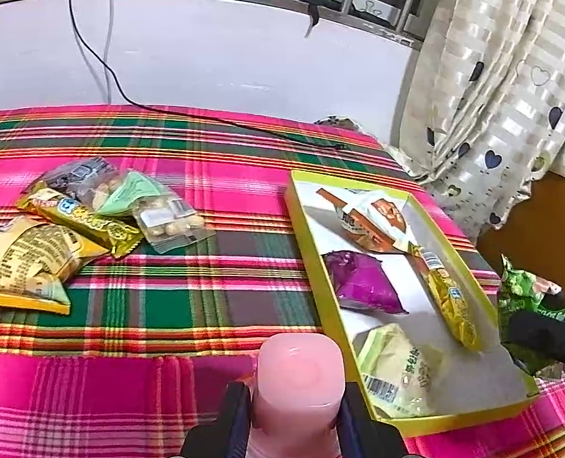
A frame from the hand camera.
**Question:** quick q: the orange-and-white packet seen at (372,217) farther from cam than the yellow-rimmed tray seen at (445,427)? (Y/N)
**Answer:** Y

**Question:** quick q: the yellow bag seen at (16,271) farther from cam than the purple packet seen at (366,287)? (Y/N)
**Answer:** N

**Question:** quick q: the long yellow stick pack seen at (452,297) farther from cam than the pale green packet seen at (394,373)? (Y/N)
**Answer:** Y

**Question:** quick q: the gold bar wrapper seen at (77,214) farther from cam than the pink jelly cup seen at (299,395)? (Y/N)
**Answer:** Y

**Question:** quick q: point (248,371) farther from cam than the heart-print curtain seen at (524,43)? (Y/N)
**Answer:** N

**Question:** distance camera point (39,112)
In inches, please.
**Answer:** 19.7

